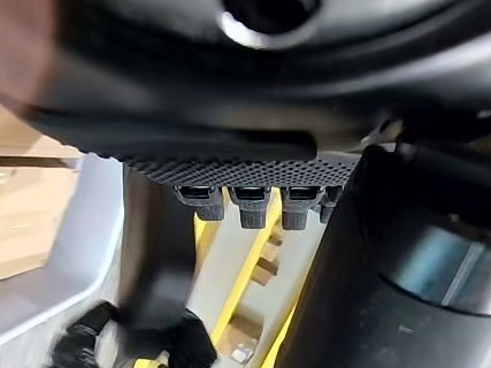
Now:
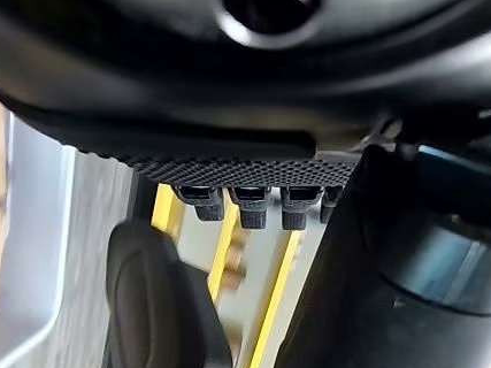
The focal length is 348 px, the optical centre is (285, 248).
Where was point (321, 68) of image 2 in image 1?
on the gripper
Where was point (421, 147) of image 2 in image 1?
on the gripper
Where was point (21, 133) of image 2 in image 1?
hidden
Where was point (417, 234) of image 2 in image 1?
on the gripper
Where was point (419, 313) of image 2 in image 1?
on the gripper
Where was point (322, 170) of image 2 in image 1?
on the gripper
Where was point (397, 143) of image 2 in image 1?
on the gripper
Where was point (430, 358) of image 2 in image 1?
on the gripper
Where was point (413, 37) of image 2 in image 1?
on the gripper
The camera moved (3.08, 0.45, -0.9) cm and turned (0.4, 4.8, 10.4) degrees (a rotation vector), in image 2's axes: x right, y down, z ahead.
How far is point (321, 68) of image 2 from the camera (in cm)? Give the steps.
Match in image 1: it moves with the camera, so can't triangulate
Estimated depth ≈ 4.8 cm
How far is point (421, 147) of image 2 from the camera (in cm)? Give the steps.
Match in image 1: it moves with the camera, so can't triangulate
Estimated depth ≈ 5.4 cm
